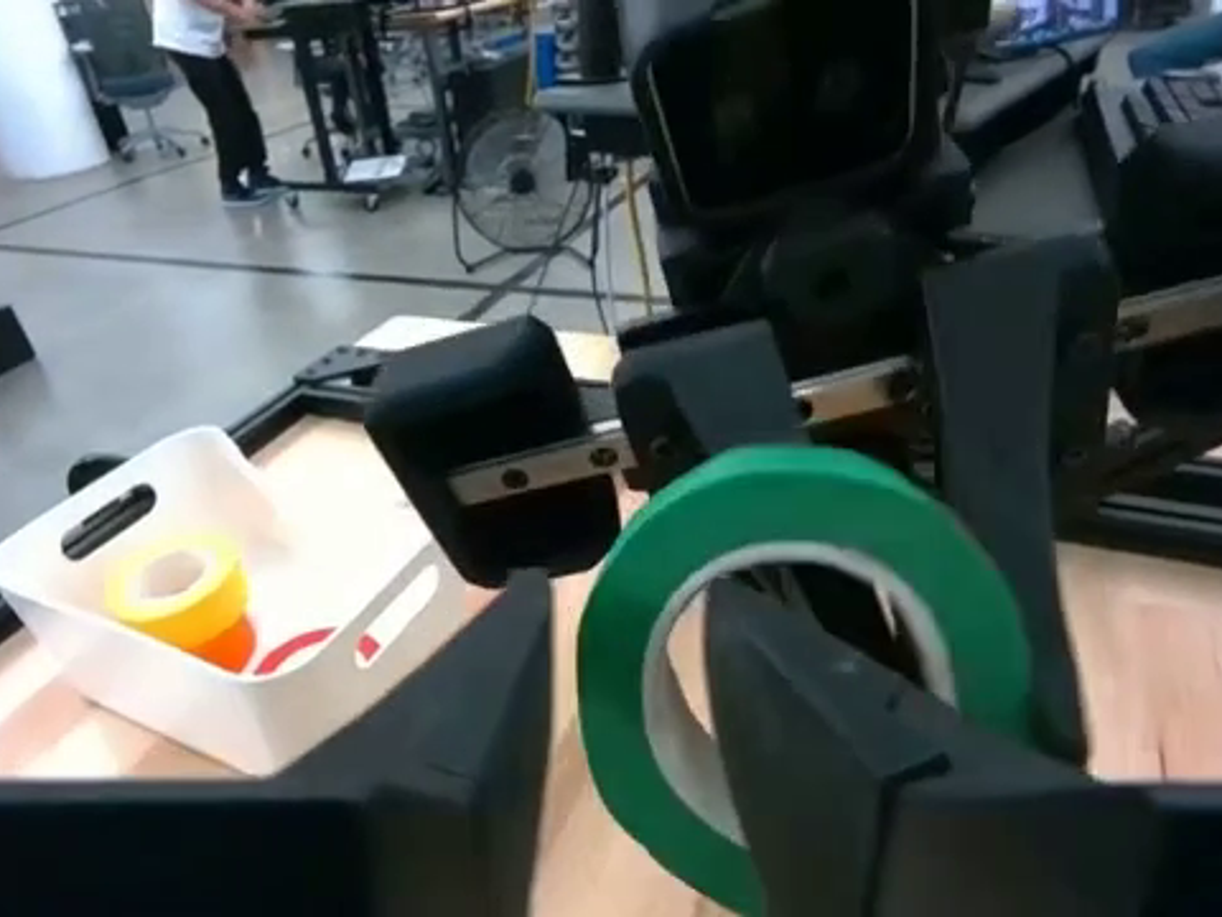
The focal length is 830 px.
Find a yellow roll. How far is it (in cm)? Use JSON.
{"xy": [176, 587], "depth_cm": 40.2}
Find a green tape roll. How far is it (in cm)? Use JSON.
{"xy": [782, 505], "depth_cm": 10.7}
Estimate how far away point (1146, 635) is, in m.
0.380
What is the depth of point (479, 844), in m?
0.060
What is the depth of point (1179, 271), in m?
0.147
